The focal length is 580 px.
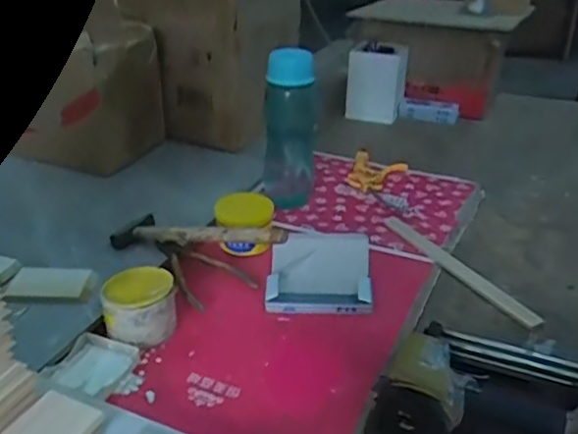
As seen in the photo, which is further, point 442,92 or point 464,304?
point 442,92

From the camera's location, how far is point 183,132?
1193 millimetres

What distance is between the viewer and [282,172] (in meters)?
0.986

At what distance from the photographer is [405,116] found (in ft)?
4.705

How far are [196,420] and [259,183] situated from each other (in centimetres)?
53.6

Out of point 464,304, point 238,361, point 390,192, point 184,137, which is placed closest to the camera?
point 238,361

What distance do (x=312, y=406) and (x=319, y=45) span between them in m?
1.659

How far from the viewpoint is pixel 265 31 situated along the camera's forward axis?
116.8 centimetres

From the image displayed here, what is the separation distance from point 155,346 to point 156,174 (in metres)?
0.471

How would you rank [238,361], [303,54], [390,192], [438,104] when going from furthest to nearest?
[438,104]
[390,192]
[303,54]
[238,361]

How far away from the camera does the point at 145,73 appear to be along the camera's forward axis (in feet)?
3.335

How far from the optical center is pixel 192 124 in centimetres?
117.7

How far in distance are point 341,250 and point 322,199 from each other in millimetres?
228

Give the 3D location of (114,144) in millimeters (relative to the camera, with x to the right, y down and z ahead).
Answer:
(-298, -123, 999)

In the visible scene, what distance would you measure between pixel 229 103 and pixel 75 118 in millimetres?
287

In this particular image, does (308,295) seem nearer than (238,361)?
No

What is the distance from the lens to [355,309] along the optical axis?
2.252ft

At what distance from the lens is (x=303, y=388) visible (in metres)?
0.584

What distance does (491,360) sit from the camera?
58.1 cm

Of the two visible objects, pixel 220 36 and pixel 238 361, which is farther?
pixel 220 36

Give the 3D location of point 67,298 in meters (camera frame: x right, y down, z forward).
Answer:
(-0.260, 0.095, 0.685)

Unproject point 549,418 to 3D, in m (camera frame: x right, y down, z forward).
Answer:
(0.225, 0.174, 0.505)

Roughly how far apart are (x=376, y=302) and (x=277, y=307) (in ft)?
0.389
